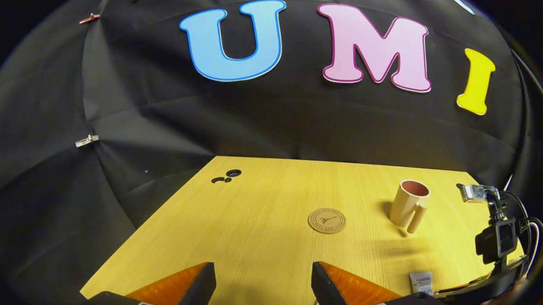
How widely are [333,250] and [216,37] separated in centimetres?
69.2

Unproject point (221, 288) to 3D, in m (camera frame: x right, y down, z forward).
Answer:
(-0.082, 0.249, 0.246)

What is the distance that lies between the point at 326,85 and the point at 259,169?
37.5 cm

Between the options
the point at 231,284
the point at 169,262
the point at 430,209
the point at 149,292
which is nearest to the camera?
the point at 149,292

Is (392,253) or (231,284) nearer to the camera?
(231,284)

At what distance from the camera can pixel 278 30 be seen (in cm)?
46.6

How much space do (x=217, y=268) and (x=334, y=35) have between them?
69.1 centimetres

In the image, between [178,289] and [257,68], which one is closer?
[178,289]

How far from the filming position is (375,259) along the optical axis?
0.933ft

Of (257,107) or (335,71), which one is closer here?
(335,71)

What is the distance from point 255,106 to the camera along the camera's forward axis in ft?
2.020

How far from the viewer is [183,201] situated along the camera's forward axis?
1.598 feet

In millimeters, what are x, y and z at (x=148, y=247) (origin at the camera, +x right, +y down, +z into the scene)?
(-262, 220, 318)

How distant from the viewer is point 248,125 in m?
0.657

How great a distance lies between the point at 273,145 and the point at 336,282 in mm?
601

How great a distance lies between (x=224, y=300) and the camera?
22.3 cm

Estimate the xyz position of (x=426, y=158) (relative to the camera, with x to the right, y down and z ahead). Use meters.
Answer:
(0.568, -0.001, 0.572)

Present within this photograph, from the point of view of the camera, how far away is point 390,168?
2.111 feet

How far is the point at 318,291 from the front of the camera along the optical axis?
0.108 metres

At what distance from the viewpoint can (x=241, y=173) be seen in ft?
2.102

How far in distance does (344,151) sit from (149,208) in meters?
0.764

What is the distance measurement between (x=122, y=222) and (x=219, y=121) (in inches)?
22.96

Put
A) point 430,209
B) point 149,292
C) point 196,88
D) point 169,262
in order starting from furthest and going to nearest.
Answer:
point 196,88, point 430,209, point 169,262, point 149,292
